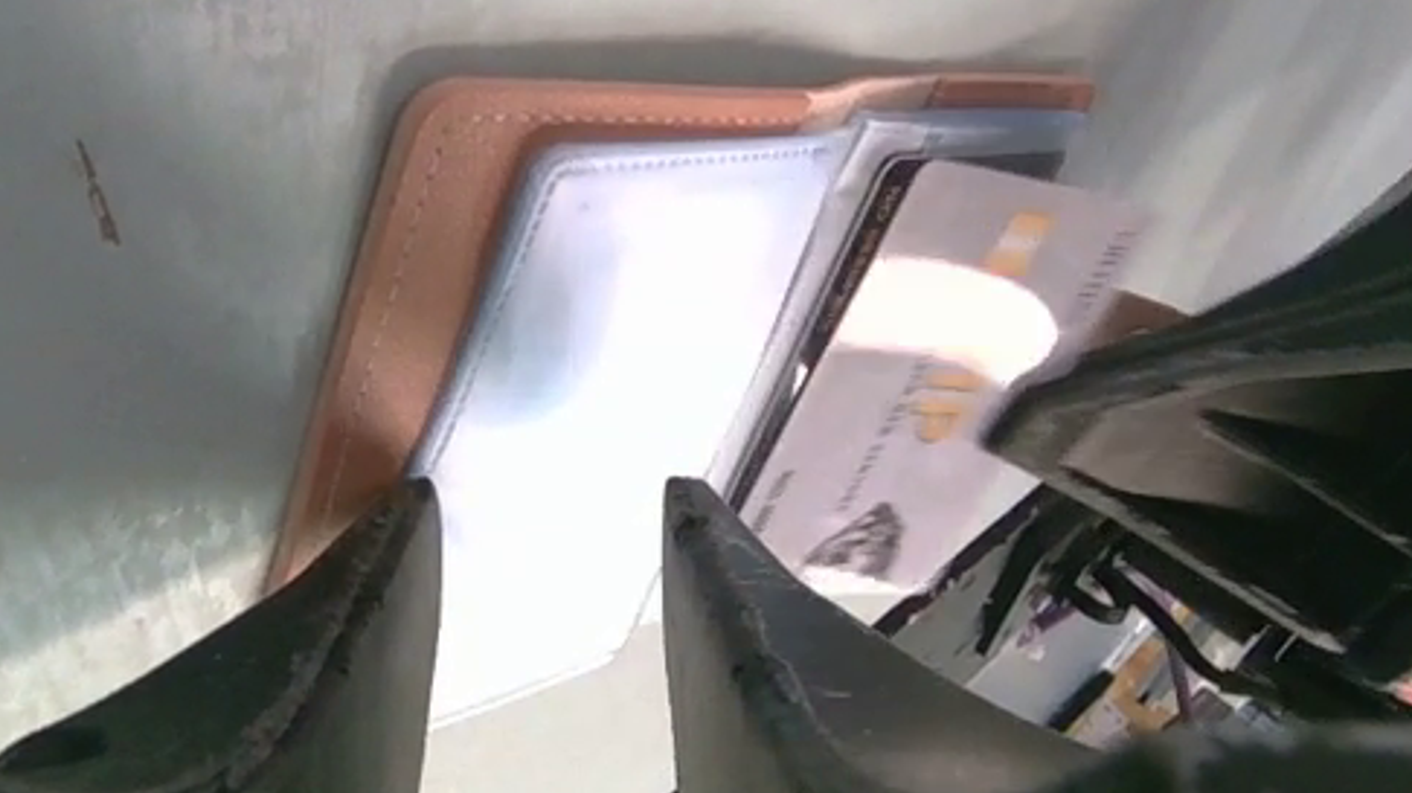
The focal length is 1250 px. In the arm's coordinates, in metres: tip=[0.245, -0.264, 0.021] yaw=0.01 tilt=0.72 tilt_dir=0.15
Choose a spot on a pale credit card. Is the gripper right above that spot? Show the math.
Pale credit card: pixel (980, 294)
Where the gripper would land: (490, 453)
Offset right in the image: about 0.099 m
Offset up in the image: about -0.027 m, after correcting for the viewing angle (in raw pixels, the point is above the landing spot)
Image right, in the arm's axes = (cos(yaw), sin(yaw)) = (cos(0.01), sin(0.01)) = (1.000, 0.010)
Image up, in the arm's axes = (-sin(yaw), cos(yaw)) = (-0.010, 1.000)
Move = offset right * image right + offset up * image up = 0.099 * (1.000, 0.010) + (-0.027) * (-0.010, 1.000) = (0.099, -0.026) m
New position = tip + move = (0.245, -0.264) + (0.099, -0.026) = (0.344, -0.290) m
Length of the move = sqrt(0.099^2 + (-0.026)^2) = 0.102 m
Lined up (within 0.02 m)? 0.102 >= 0.02, so no
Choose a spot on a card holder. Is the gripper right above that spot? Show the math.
Card holder: pixel (655, 230)
Where the gripper would land: (490, 453)
Offset right in the image: about 0.025 m
Offset up in the image: about 0.023 m
Image right, in the arm's axes = (cos(yaw), sin(yaw)) = (cos(0.01), sin(0.01)) = (1.000, 0.010)
Image up, in the arm's axes = (-sin(yaw), cos(yaw)) = (-0.010, 1.000)
Move = offset right * image right + offset up * image up = 0.025 * (1.000, 0.010) + 0.023 * (-0.010, 1.000) = (0.025, 0.023) m
New position = tip + move = (0.245, -0.264) + (0.025, 0.023) = (0.270, -0.241) m
Length of the move = sqrt(0.025^2 + 0.023^2) = 0.034 m
Lined up (within 0.02 m)? 0.034 >= 0.02, so no
